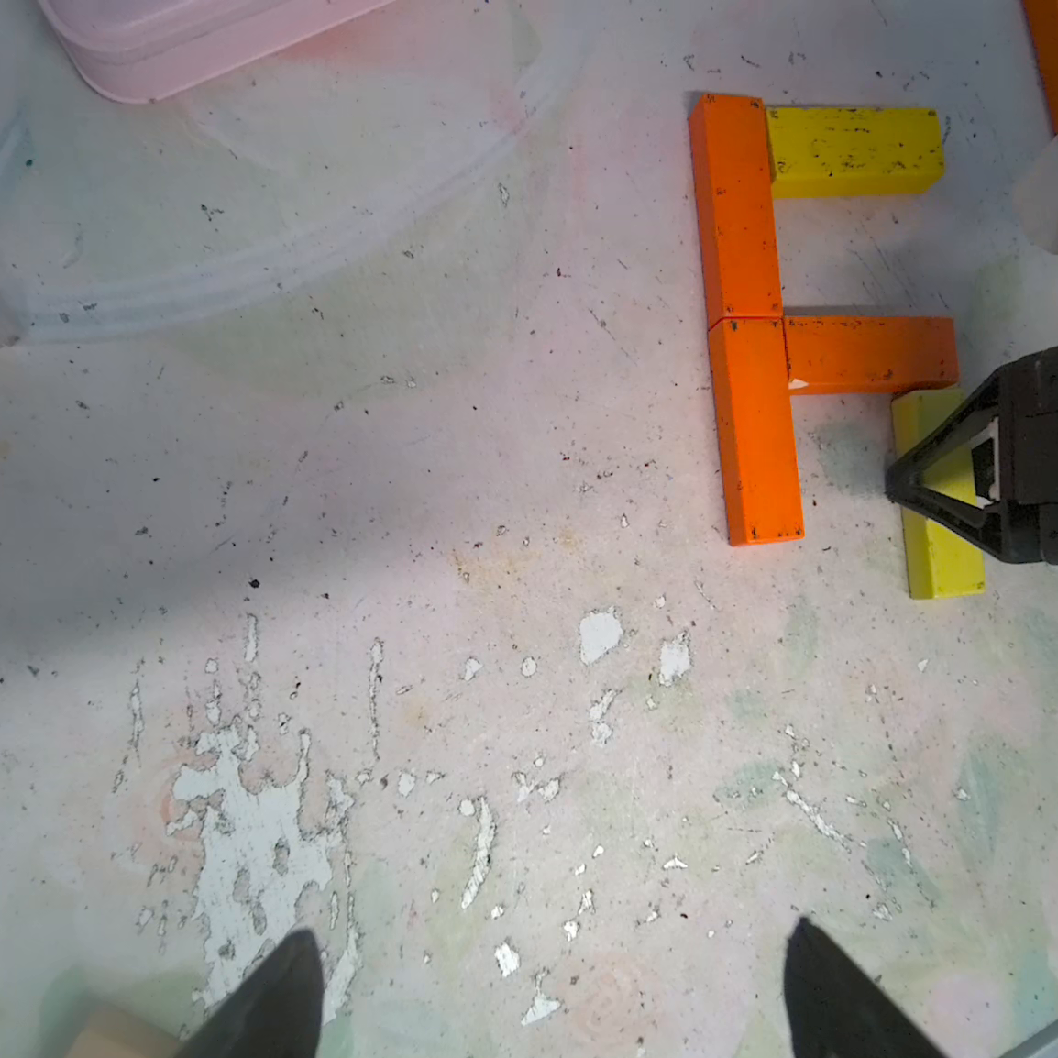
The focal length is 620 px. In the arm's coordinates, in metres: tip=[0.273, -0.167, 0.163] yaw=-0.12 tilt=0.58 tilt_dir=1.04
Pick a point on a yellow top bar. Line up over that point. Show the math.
Yellow top bar: at (854, 150)
Where the gripper would land: (455, 749)
Error right in the picture ≈ 0.171 m
Error up in the picture ≈ 0.240 m
Picture right, in the arm's axes = (cos(yaw), sin(yaw)) = (cos(-0.12), sin(-0.12)) = (0.993, -0.120)
Picture up, in the arm's axes = (-sin(yaw), cos(yaw)) = (0.120, 0.993)
Move = error right × picture right + error up × picture up = 0.171 × (0.993, -0.120) + 0.240 × (0.120, 0.993) = (0.199, 0.218) m
Goal = tip + move = (0.273, -0.167) + (0.199, 0.218) = (0.472, 0.051) m
Distance to move = √(0.199² + 0.218²) = 0.295 m
Lined up already (within 0.02 m)? 0.295 ≥ 0.02, so no
